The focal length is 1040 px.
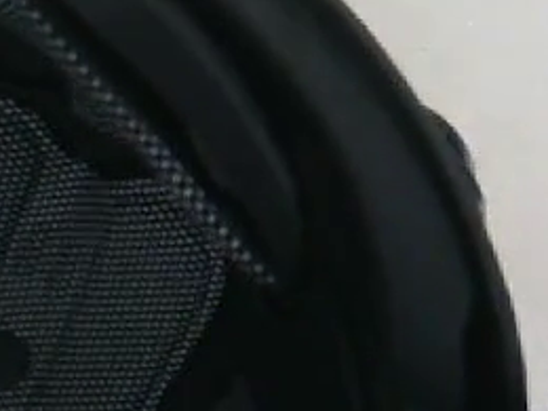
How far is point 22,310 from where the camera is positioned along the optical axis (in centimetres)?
23.7

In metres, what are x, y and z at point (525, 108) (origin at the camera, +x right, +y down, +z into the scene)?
(0.072, -0.028, 0.291)

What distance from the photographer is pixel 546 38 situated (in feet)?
0.961

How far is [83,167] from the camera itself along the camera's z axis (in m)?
0.225

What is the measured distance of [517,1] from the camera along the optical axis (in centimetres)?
29.4

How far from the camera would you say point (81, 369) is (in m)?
0.234

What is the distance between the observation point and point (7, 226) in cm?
23.3

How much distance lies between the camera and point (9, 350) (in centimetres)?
23.9

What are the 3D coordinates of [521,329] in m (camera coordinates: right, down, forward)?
(0.069, 0.035, 0.286)

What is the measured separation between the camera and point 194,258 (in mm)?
218

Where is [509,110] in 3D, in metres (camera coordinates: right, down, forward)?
(0.067, -0.027, 0.291)

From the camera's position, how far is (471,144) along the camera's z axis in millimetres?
291
